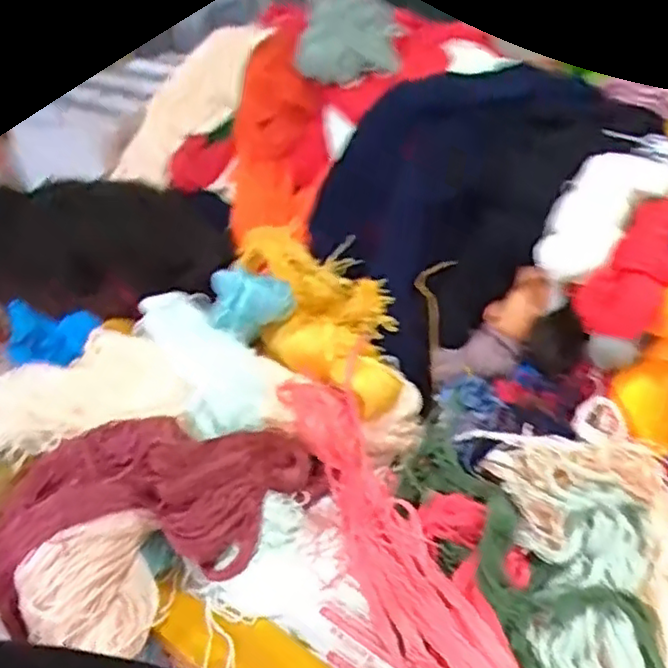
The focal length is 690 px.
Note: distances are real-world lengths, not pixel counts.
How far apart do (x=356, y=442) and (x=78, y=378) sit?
0.299 m

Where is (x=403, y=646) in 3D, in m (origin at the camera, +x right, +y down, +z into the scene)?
(0.054, 0.241, 0.530)

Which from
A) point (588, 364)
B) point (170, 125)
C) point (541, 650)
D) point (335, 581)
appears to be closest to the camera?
point (541, 650)

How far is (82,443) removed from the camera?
60.6cm

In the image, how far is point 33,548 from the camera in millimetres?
549

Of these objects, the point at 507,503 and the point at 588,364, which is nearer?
the point at 507,503

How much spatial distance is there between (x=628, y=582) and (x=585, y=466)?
0.093m

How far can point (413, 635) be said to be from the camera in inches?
20.95

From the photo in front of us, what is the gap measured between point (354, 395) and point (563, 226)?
25.9 cm

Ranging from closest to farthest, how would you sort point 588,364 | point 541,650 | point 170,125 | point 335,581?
point 541,650 → point 335,581 → point 588,364 → point 170,125

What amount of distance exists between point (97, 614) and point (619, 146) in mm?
647

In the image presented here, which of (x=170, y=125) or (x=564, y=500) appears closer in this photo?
(x=564, y=500)

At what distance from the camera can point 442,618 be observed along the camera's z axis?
1.751 feet

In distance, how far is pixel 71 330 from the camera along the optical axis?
0.934 meters

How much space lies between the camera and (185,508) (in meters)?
0.550

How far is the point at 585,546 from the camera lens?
0.549 metres

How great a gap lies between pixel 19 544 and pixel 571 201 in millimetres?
577

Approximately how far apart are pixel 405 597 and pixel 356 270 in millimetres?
369

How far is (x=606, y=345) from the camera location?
0.622 meters

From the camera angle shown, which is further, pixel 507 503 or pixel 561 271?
pixel 561 271

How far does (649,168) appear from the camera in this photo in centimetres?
67.8

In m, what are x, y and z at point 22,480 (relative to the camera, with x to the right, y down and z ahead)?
(-0.274, 0.129, 0.605)

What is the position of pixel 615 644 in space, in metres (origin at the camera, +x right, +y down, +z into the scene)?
(0.202, 0.223, 0.493)
